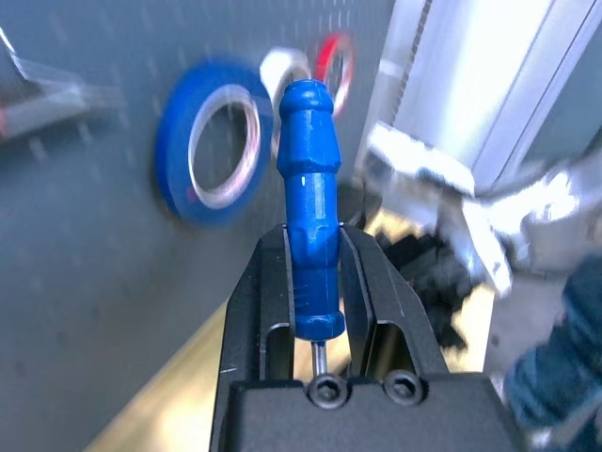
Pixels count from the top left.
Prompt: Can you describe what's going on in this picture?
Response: A dark gripper is holding a tool with a shiny blue handle in front of the camera. Behind it, a grey pegboard with some tape hanging on it rises above a pale wooden surface. The rest of the background is blurry, with silvery and dark shapes off to the right.

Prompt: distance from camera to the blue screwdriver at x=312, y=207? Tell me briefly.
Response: 5.1in or so.

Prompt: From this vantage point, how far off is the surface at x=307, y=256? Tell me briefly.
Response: The camera is 5.0in from the surface at x=307, y=256.

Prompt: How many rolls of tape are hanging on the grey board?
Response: There are three rolls of tape on the board.

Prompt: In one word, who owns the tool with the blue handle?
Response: Unknown

